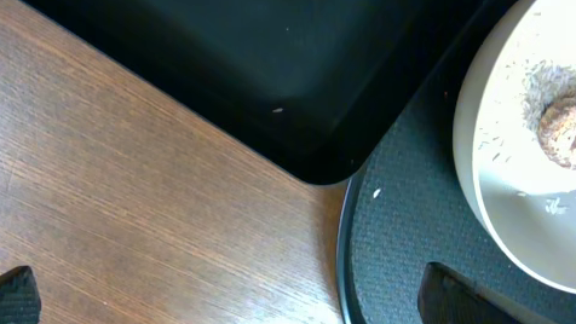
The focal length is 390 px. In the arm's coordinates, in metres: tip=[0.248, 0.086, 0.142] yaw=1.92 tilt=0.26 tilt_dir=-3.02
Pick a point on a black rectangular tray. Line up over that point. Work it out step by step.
Black rectangular tray: pixel (288, 25)
Where the gripper would land: (216, 151)
Gap right in the picture ≈ 0.041 m
Gap up in the picture ≈ 0.075 m
Picture right, in the arm's axes = (cos(yaw), sin(yaw)) = (cos(1.92), sin(1.92)) = (-0.342, 0.940)
Picture up, in the arm's axes = (-sin(yaw), cos(yaw)) = (-0.940, -0.342)
Move = gap right * picture right + gap up * picture up = 0.041 * (-0.342, 0.940) + 0.075 * (-0.940, -0.342) = (-0.085, 0.013) m
Goal = tip + move = (0.248, 0.086) + (-0.085, 0.013) = (0.163, 0.099) m
Length of the move = sqrt((-0.085)^2 + 0.013^2) = 0.086 m
Lined up before the move (within 0.02 m)? 0.086 >= 0.02, so no
